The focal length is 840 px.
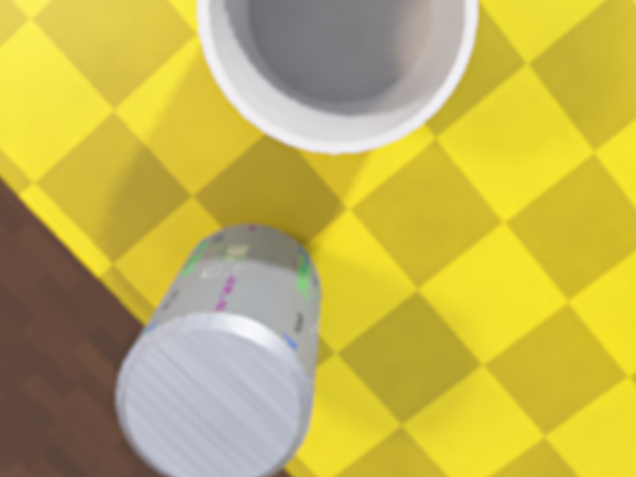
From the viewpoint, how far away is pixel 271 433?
282 mm

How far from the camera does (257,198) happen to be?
0.386 metres

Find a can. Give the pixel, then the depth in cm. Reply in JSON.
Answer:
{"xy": [226, 361], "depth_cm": 27.6}

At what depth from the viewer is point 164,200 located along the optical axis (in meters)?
0.388

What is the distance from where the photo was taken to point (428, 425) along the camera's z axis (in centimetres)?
41.4

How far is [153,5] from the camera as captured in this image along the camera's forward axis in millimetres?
365

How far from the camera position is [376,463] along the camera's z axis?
42.1 centimetres
